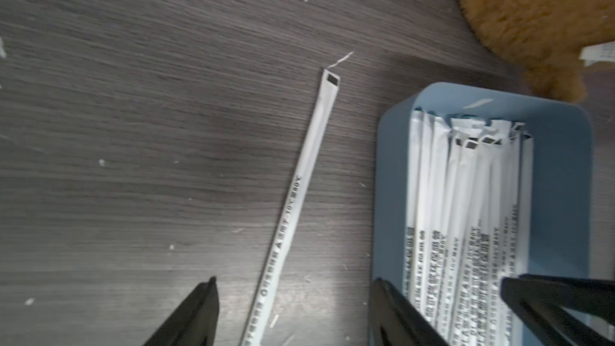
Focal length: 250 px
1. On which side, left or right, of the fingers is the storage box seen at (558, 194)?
Easy: right.
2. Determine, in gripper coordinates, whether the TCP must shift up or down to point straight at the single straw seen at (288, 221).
Go down.
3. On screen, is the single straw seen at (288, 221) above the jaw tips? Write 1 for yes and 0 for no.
1.
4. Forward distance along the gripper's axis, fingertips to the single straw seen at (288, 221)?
6.7 centimetres forward.
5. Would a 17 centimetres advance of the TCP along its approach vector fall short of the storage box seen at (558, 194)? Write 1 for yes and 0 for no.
0
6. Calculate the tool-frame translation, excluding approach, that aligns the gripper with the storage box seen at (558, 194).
It's 23.1 centimetres right and 3.2 centimetres down.
